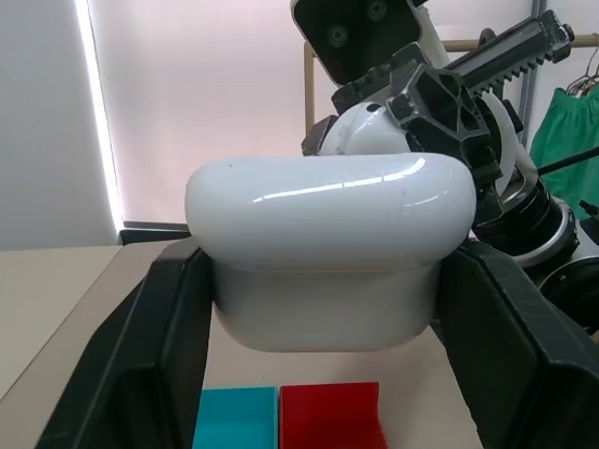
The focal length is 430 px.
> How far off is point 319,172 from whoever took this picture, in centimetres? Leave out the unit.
7.8
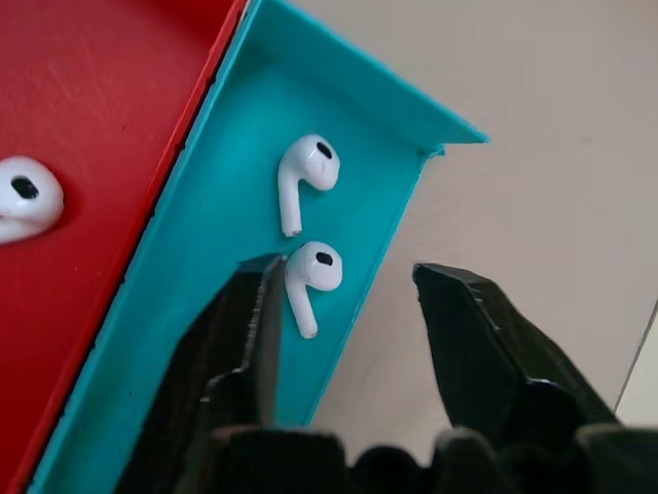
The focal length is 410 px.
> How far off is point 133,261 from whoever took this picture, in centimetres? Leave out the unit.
9.7
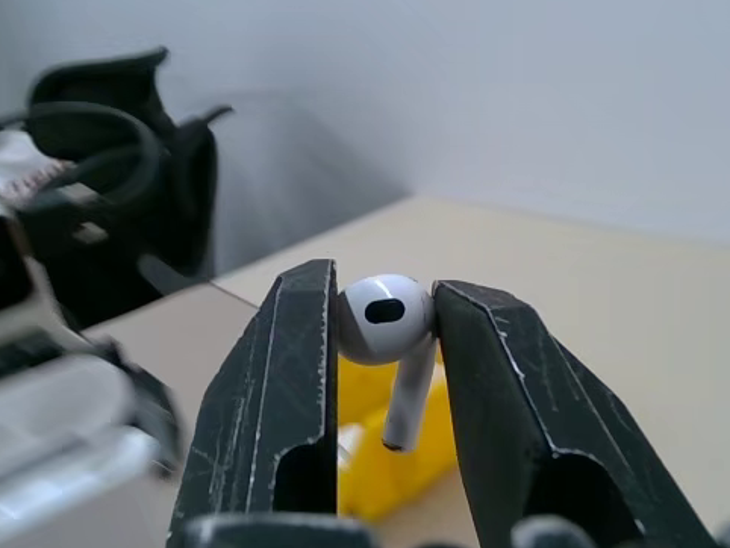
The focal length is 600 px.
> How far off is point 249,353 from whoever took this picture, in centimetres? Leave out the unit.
7.0
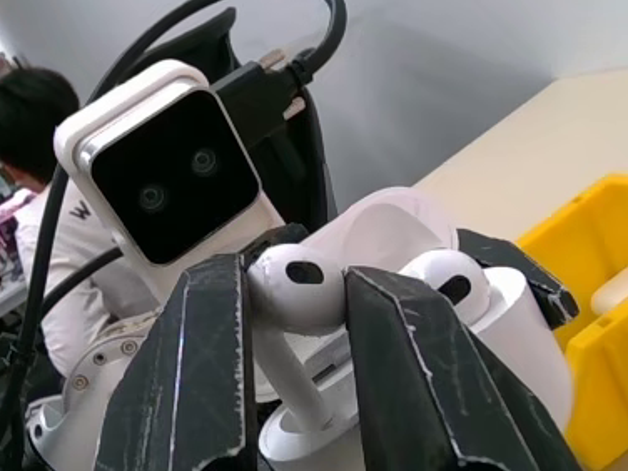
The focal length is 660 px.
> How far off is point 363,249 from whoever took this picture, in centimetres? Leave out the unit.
12.6
